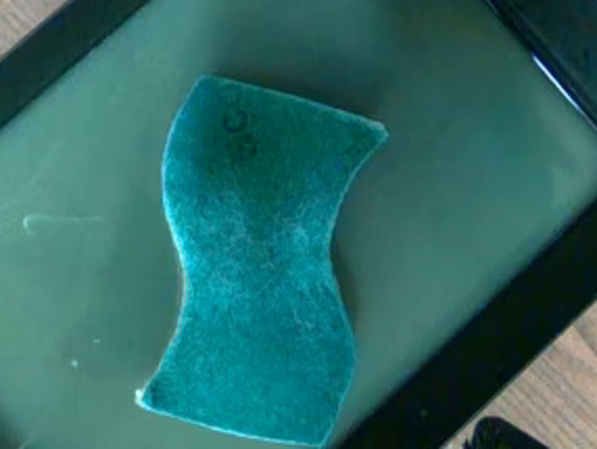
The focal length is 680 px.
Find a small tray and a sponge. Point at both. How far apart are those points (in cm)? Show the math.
Small tray: at (550, 11), depth ≈ 24.3 cm
Sponge: at (257, 262), depth ≈ 22.5 cm
Gap in the image plane ≈ 13.9 cm
Depth gap = 24.3 - 22.5 = 1.8 cm
Distance = √(gap in the image plane² + depth gap²) = √(13.9² + 1.8²) = 14.0 cm
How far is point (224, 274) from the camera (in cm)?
22.6
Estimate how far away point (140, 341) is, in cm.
24.9
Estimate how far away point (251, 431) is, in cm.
22.4
